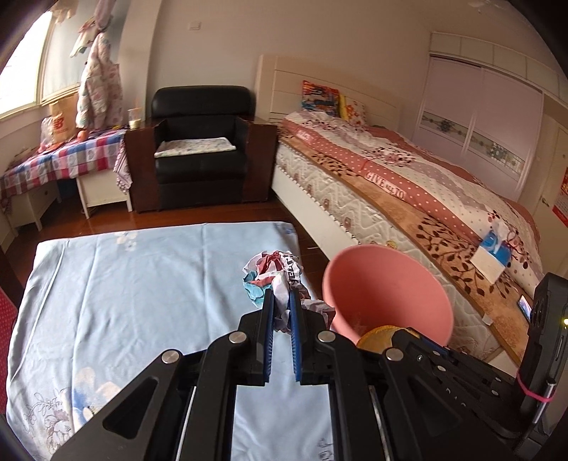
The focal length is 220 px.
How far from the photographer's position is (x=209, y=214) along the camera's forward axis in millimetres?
1304

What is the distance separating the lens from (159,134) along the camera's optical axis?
106.8cm

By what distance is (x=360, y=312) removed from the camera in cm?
43.9

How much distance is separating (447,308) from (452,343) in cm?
31.8

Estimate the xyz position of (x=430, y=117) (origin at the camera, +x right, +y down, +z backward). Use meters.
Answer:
(2.038, -1.697, -2.139)

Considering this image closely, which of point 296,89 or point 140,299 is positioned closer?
point 140,299

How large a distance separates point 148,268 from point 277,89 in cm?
180.9

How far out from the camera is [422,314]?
326mm

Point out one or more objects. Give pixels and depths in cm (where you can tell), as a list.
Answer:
- tablecloth [142, 284]: 26.8 cm
- wrapper [273, 273]

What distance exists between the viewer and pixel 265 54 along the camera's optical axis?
135.6 centimetres

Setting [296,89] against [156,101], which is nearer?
[156,101]

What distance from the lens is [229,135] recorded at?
4.878ft

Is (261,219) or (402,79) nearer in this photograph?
(261,219)

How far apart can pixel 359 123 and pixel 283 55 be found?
95.4 cm

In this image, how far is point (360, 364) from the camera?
6.0 cm

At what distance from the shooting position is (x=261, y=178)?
53.98 inches

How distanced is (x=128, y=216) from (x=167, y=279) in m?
1.215

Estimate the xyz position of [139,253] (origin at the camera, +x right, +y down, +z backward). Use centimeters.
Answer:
(-23.7, 2.1, -30.8)
